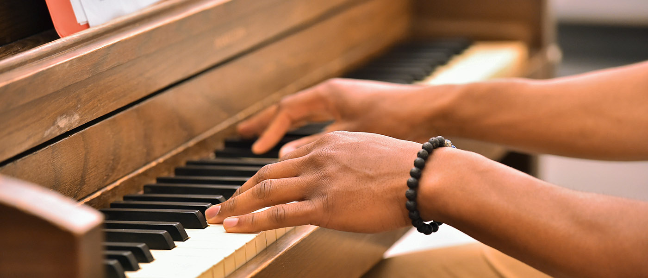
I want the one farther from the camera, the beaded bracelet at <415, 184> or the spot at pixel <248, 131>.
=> the spot at pixel <248, 131>
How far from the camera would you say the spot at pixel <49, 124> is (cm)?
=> 75.3 cm
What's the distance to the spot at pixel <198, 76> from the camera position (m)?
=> 0.929 m
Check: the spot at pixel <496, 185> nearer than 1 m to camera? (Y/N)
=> Y
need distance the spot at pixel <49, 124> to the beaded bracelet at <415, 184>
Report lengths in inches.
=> 11.7 in
